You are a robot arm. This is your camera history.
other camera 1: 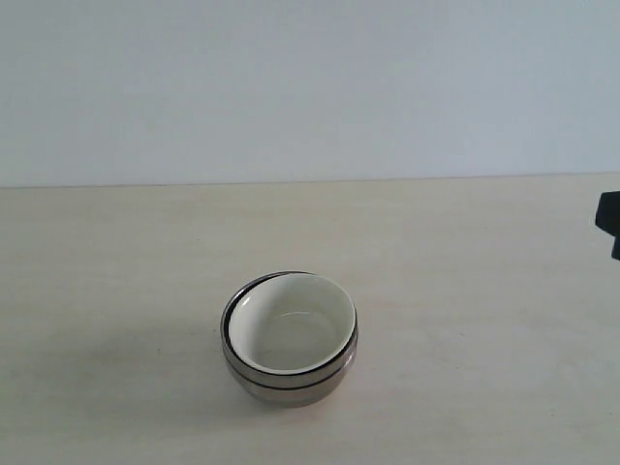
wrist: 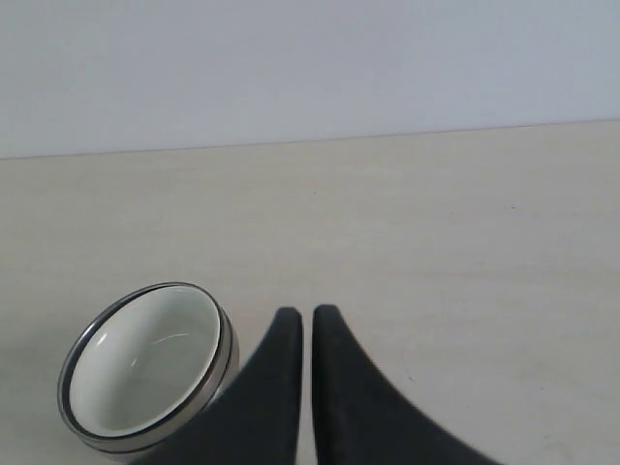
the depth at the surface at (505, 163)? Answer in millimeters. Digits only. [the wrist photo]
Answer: 561
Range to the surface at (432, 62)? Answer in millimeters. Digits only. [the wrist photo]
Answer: 572
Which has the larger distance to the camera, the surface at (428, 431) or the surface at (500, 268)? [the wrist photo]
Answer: surface at (500, 268)
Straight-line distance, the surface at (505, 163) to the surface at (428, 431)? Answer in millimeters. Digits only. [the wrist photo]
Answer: 546
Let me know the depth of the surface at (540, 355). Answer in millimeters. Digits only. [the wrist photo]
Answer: 383
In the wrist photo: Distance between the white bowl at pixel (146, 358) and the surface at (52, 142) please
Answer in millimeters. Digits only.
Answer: 554
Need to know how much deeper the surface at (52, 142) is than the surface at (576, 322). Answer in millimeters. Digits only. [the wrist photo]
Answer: 427
